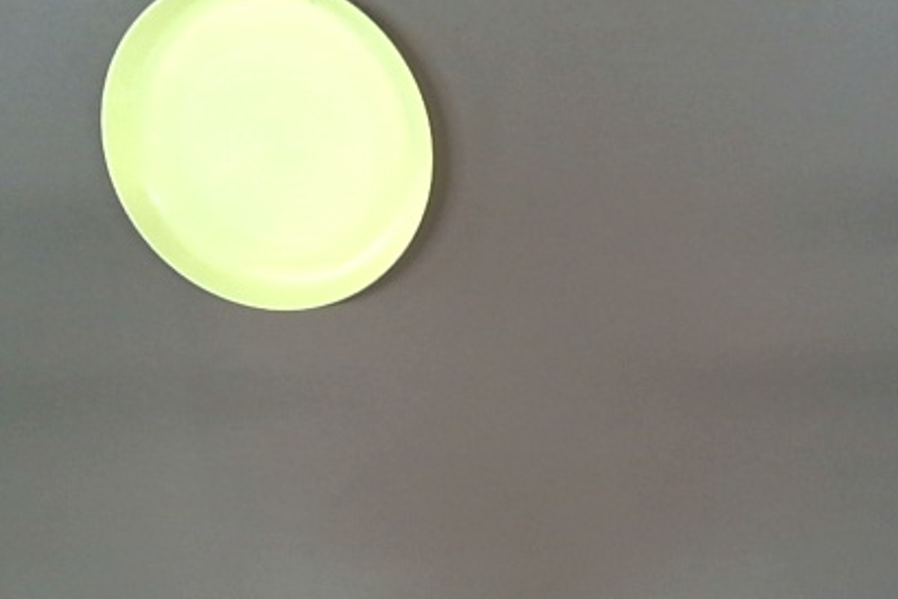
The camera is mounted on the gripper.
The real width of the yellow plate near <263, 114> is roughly 19 centimetres.
